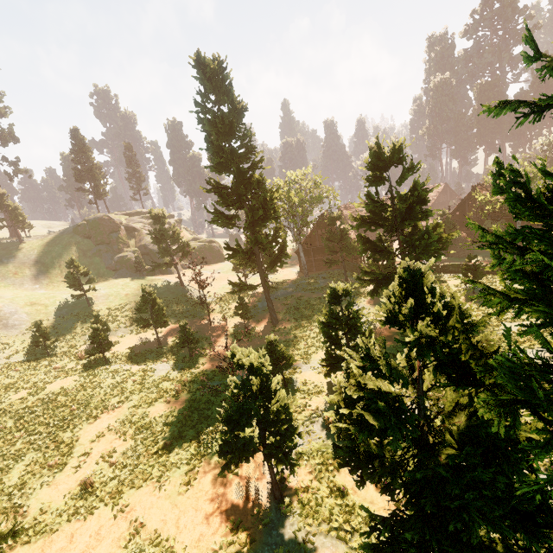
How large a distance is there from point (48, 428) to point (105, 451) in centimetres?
459

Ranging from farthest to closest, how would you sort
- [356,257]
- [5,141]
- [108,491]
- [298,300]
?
[5,141], [356,257], [298,300], [108,491]

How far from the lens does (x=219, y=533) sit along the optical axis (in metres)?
9.62

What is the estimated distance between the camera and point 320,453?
1181 centimetres

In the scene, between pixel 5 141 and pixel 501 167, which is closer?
pixel 501 167

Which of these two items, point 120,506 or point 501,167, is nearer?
point 501,167

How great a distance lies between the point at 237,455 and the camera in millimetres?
9023

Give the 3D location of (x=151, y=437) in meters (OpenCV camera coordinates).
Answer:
(-6.78, 8.75, 15.01)

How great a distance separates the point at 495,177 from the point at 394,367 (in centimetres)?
345

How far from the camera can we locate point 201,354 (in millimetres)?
25453

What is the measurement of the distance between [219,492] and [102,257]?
44348 mm

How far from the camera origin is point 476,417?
5.10m

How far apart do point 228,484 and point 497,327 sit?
18.2 m

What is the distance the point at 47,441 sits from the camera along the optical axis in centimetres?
1509

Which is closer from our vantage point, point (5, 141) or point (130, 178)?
point (5, 141)

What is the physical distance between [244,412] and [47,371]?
871 inches

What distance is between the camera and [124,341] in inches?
1126

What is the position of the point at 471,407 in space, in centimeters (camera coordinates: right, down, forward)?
(371, 249, 527)

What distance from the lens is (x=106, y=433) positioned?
51.4 feet

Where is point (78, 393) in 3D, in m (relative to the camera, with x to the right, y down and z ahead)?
(-13.57, 8.01, 18.92)

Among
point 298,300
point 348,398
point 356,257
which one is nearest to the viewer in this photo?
point 348,398

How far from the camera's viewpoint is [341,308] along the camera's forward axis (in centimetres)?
1420

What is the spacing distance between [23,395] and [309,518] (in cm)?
2067
